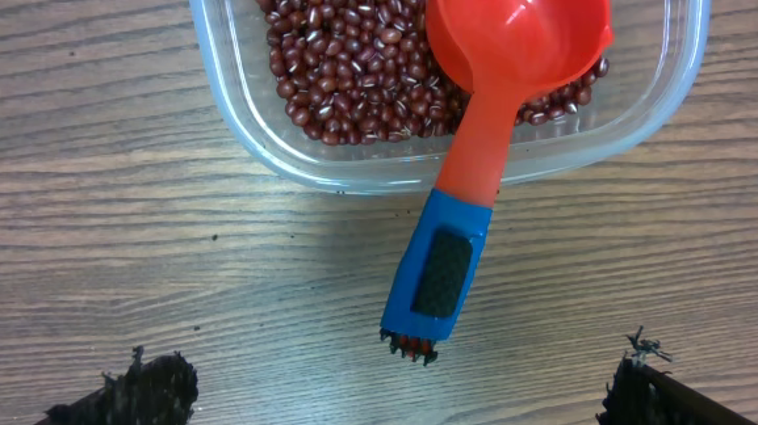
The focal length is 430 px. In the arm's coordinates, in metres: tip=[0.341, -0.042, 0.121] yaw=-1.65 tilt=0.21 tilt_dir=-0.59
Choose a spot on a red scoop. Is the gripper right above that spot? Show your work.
Red scoop: pixel (516, 28)
Spot straight below the gripper: (393, 307)
Error right in the picture ≈ 0.043 m
Error up in the picture ≈ 0.087 m
Picture right, in the arm's axes = (cos(yaw), sin(yaw)) = (cos(-1.65), sin(-1.65)) = (-0.079, -0.997)
Picture up, in the arm's axes = (-sin(yaw), cos(yaw)) = (0.997, -0.079)
Move = error right × picture right + error up × picture up = 0.043 × (-0.079, -0.997) + 0.087 × (0.997, -0.079) = (0.083, -0.050) m
New position = tip + move = (0.341, -0.042) + (0.083, -0.050) = (0.424, -0.092) m
Distance to move = √(0.083² + (-0.050)²) = 0.097 m
Lined up (within 0.02 m)? 0.097 ≥ 0.02, so no
